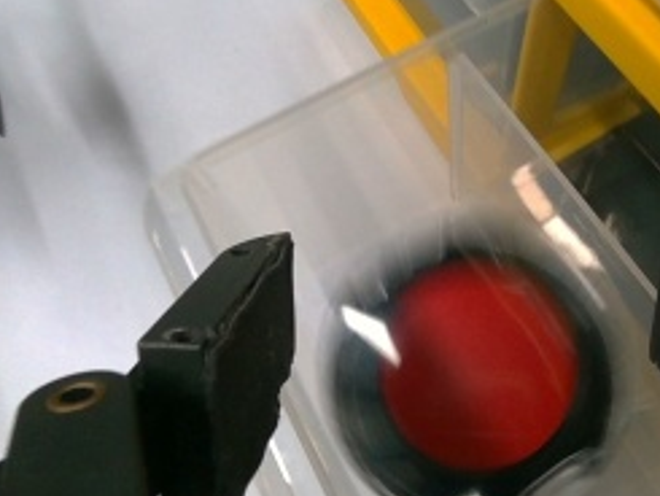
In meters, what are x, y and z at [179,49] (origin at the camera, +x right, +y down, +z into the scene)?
(-0.069, -0.093, 0.283)

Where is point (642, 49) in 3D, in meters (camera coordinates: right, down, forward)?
(0.062, -0.039, 0.107)

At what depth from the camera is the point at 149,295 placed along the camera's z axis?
9.27 inches

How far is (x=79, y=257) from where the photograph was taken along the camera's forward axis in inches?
9.74

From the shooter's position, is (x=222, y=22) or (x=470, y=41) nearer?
(x=470, y=41)

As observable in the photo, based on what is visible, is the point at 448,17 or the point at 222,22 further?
the point at 222,22

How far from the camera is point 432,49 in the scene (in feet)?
0.44

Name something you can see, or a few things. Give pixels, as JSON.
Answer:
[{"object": "red disc", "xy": [480, 365]}]

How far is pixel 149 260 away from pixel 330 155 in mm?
82

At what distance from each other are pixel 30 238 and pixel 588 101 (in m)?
0.22

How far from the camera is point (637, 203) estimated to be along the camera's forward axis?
0.669 ft

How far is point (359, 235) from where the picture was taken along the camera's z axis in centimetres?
23.0

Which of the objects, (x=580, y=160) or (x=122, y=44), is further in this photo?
(x=122, y=44)

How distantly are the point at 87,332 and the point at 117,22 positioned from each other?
154 mm

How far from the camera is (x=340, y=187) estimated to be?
0.24 m

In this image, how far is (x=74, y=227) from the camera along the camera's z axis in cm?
25.3

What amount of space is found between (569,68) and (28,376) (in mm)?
216

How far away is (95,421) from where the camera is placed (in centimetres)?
6.3
